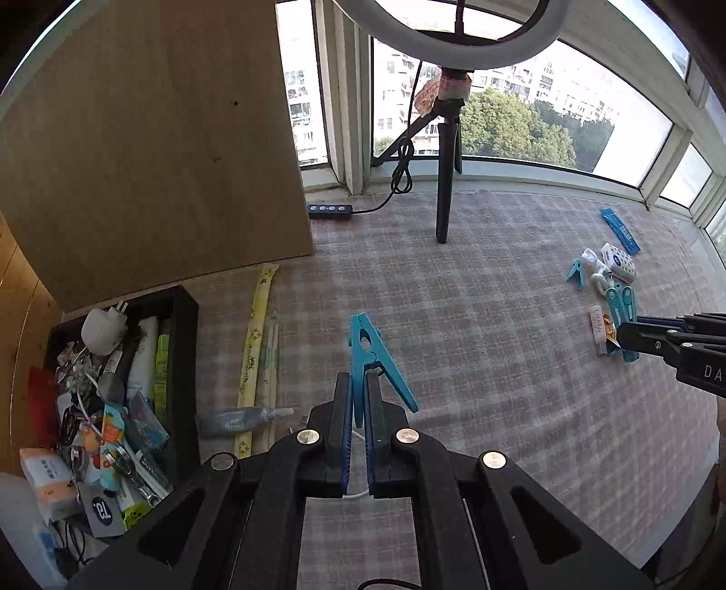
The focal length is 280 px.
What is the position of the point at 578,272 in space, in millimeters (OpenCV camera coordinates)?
(333, -55, 324)

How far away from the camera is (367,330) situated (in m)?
0.141

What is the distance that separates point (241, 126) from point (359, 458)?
342 millimetres

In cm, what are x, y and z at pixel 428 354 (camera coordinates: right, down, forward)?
(7.3, 4.9, 28.8)

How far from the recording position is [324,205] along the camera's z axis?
383mm

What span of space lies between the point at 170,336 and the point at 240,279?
0.121 m

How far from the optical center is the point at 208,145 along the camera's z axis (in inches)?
8.63

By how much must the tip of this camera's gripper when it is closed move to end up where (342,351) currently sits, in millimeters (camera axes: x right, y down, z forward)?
(-17, 11, 162)

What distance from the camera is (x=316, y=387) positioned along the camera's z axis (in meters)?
0.274

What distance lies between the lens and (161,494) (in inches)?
7.37

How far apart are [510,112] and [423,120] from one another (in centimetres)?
22.8

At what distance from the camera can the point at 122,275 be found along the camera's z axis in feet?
1.016

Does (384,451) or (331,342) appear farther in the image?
(331,342)

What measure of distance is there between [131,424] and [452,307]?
1.289ft

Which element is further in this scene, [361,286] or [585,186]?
[585,186]

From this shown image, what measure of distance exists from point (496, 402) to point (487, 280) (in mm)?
154

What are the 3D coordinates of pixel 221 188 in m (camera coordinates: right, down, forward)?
(-0.151, -0.131, 0.260)

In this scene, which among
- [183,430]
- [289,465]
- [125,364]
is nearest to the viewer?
[289,465]

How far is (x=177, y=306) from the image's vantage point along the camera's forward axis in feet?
0.887

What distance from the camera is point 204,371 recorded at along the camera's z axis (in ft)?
0.924

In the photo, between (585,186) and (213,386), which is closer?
(213,386)

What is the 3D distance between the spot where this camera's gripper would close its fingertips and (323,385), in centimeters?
15.6

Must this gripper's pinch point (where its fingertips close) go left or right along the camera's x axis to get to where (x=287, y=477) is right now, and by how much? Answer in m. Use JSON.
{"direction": "left", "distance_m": 0.018}

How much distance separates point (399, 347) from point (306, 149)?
332 millimetres

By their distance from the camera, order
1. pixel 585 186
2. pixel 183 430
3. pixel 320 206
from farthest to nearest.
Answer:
pixel 585 186 → pixel 320 206 → pixel 183 430

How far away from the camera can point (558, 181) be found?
1.410 feet

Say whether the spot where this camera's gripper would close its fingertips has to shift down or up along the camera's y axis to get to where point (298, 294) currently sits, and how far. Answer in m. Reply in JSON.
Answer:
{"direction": "up", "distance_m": 0.051}
